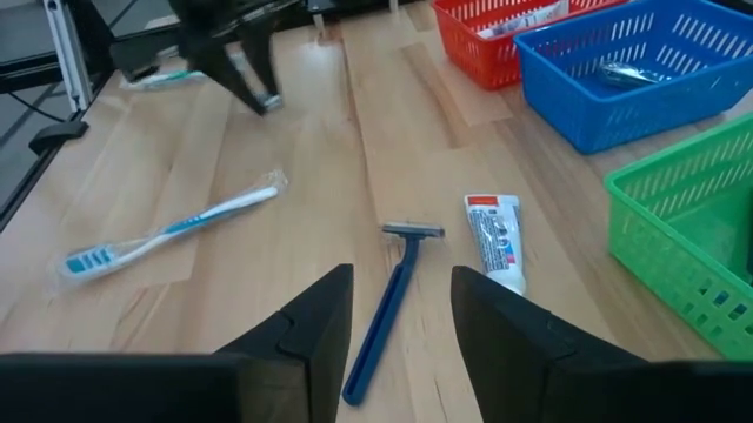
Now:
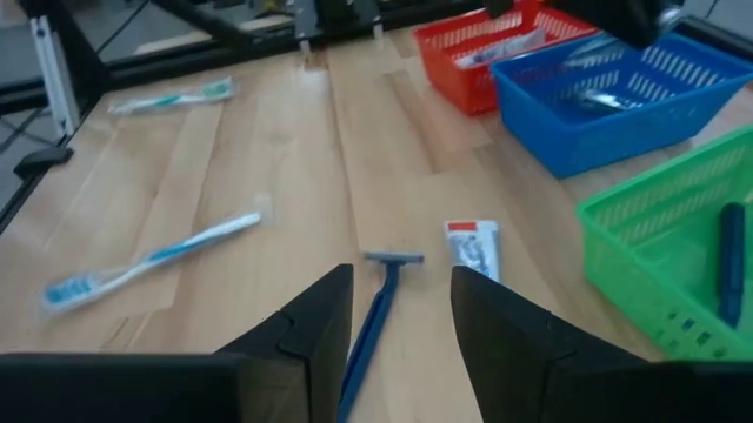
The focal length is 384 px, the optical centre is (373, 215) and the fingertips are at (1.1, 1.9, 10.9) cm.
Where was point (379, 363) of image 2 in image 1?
[399, 335]
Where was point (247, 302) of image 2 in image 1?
[265, 275]
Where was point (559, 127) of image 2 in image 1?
[586, 100]
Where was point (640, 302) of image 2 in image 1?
[667, 277]
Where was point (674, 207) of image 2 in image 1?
[706, 181]
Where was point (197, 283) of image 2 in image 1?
[214, 255]
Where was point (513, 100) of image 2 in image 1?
[537, 72]
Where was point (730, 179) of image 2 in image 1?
out of view
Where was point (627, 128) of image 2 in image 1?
[656, 102]
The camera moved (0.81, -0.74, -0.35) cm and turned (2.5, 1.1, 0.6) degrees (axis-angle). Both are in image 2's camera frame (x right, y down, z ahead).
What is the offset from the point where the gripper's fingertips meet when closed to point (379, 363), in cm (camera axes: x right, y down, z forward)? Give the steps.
In image 1: (399, 335)
Lens distortion: small
With the camera's turn undone = (399, 335) rotated by (-2.5, -1.1, -0.6) degrees = (393, 353)
Parallax in x = 393 − 379 = 14 px
Pixels from centre = 393 − 373 = 20 px
Depth = (focal length × move right − pixels from centre × move ahead) / parallax = (384 × 0.81 − 20 × (-0.35)) / 14 = (311.04 − (-7)) / 14 = 318.04 / 14 = 22.7 cm
Right of the camera = (x − centre x) × depth / focal length = (379 − 373) × 22.7 / 384 = 0.4 cm
Down from the camera = (y − centre y) × depth / focal length = (363 − 215) × 22.7 / 384 = 8.7 cm
Offset = (right, down, depth) − fingertips = (0.4, 8.7, 22.7) − (1.1, 1.9, 10.9) = (-0.7, 6.8, 11.8) cm
Would the fingertips close on that exact spot? no
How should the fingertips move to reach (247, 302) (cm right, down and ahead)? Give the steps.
In image 1: (265, 275)
Lens distortion: small
With the camera's turn undone = (265, 275) rotated by (-2.5, -1.1, -0.6) degrees = (257, 294)
Parallax in x = 257 − 247 = 10 px
Pixels from centre = 257 − 373 = -116 px
Depth = (focal length × move right − pixels from centre × move ahead) / parallax = (384 × 0.81 − (-116) × (-0.35)) / 10 = (311.04 − 40.6) / 10 = 270.44 / 10 = 27.0 cm
Right of the camera = (x − centre x) × depth / focal length = (247 − 373) × 27.0 / 384 = -8.9 cm
Down from the camera = (y − centre y) × depth / focal length = (302 − 215) × 27.0 / 384 = 6.1 cm
Offset = (right, down, depth) − fingertips = (-8.9, 6.1, 27.0) − (1.1, 1.9, 10.9) = (-10.0, 4.2, 16.1) cm
Would the fingertips close on that exact spot? no
